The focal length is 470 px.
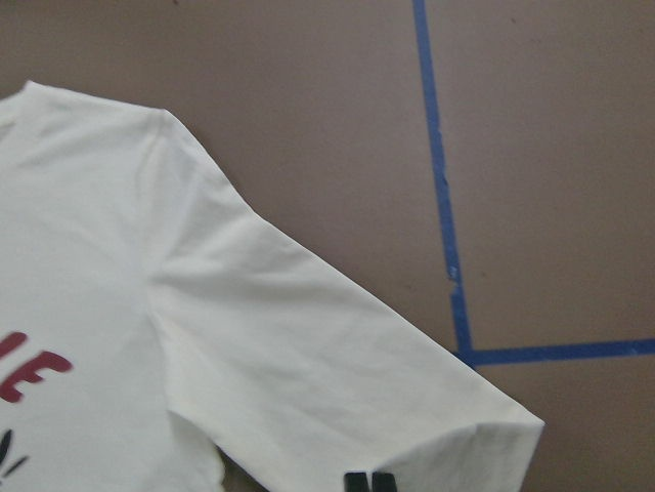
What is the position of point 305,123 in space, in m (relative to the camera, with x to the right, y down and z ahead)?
(-0.019, -0.098, 0.385)

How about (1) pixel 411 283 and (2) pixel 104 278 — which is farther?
(2) pixel 104 278

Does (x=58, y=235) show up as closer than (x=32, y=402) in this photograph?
No

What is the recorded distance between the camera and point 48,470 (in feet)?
1.070

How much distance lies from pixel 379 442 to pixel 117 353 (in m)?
0.198

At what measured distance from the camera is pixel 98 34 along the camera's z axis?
42.8 cm

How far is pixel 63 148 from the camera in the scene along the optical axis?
40.1 cm

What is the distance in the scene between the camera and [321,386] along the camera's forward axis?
329 mm

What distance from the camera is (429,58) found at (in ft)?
1.277

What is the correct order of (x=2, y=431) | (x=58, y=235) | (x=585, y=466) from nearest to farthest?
(x=585, y=466), (x=2, y=431), (x=58, y=235)

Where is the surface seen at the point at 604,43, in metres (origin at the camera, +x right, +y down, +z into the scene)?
(0.220, -0.161, 0.377)

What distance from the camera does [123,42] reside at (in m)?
0.423

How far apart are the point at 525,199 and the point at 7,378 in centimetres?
40.4

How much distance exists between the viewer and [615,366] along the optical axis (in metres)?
0.315

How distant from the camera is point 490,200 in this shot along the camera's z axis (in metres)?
0.353

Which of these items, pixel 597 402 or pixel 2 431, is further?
pixel 2 431

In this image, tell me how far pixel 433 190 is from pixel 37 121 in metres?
0.343

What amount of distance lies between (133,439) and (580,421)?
0.993ft

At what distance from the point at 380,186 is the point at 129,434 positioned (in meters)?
0.255

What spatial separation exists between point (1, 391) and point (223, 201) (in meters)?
0.212

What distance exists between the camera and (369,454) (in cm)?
31.5

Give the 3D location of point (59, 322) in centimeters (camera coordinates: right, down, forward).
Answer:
(-20.3, 5.9, 35.6)

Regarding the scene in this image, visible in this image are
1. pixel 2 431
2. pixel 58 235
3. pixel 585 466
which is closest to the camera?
pixel 585 466
